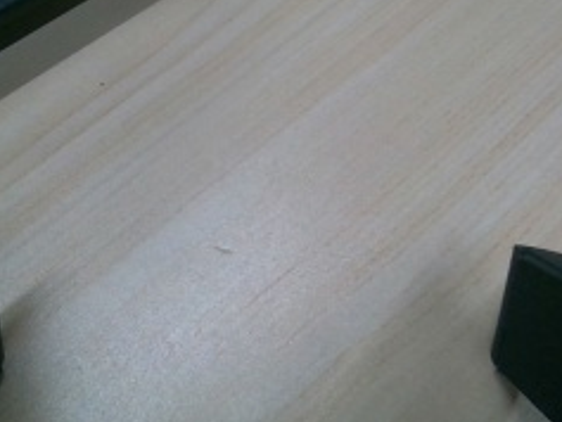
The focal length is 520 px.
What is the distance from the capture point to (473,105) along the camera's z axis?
0.166m

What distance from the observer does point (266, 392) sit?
0.400 feet

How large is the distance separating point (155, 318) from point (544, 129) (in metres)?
0.125

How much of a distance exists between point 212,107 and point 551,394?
0.359 feet

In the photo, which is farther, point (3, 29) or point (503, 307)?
point (3, 29)

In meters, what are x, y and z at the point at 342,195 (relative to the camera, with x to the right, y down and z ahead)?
(0.016, -0.004, 0.148)

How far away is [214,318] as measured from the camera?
12.8 cm

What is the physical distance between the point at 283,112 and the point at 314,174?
22 millimetres

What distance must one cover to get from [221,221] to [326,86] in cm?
5.6

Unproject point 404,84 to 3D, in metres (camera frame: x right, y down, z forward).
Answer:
(0.037, -0.039, 0.168)

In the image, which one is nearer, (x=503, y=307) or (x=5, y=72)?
(x=503, y=307)

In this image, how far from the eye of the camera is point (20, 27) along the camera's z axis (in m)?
0.153

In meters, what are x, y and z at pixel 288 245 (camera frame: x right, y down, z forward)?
(0.001, 0.009, 0.139)

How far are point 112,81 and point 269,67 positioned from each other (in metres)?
0.049

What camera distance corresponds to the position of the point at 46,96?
150 millimetres

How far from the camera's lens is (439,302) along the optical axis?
0.137 m

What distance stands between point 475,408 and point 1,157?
0.140 meters

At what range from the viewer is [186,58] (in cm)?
16.3

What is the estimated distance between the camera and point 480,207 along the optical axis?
0.151 m

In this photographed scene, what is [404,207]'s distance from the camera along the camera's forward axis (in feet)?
0.486
